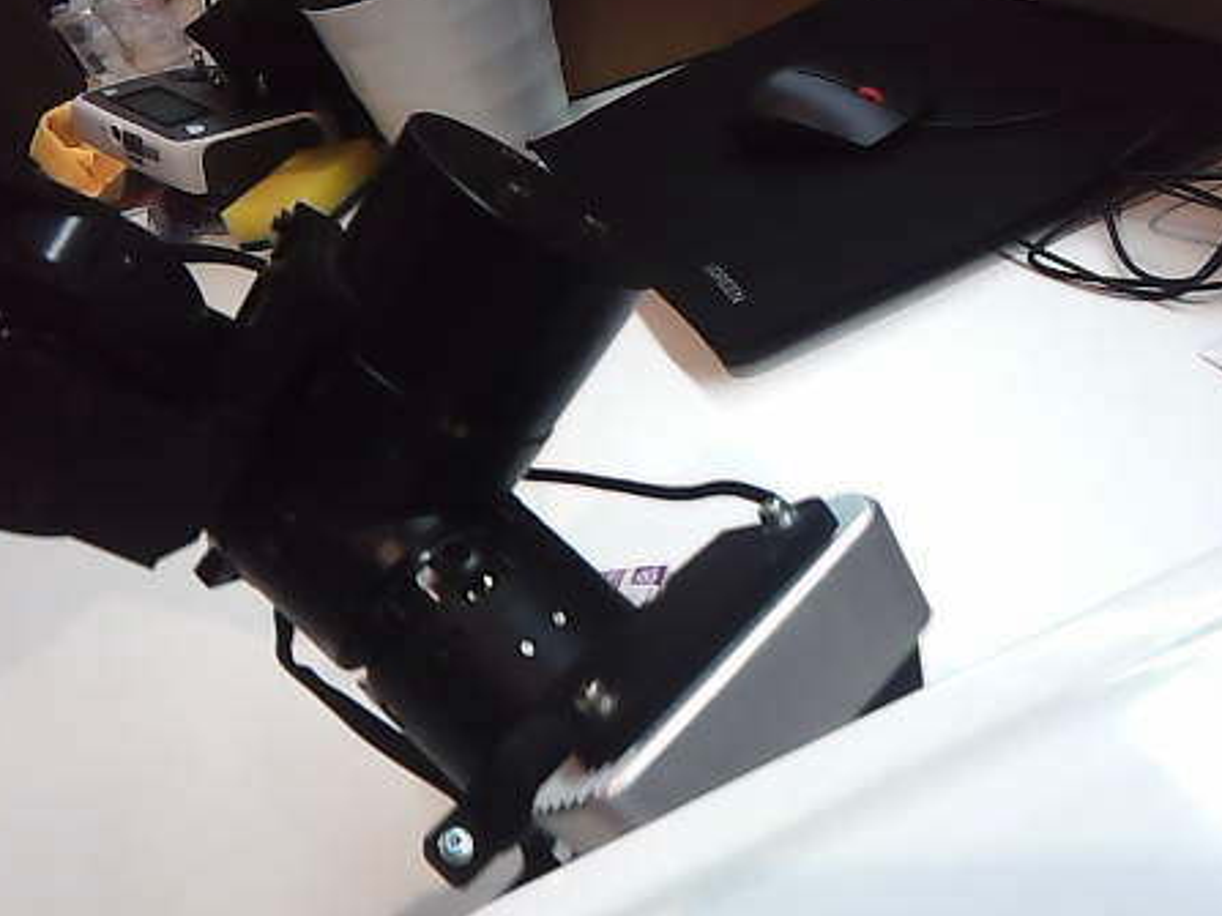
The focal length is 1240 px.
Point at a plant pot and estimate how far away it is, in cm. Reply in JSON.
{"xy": [455, 45], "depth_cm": 79.3}
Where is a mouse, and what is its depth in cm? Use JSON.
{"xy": [802, 102], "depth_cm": 65.0}
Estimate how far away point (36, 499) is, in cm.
25.5
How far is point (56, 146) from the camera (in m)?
1.102
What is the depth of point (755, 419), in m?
0.514
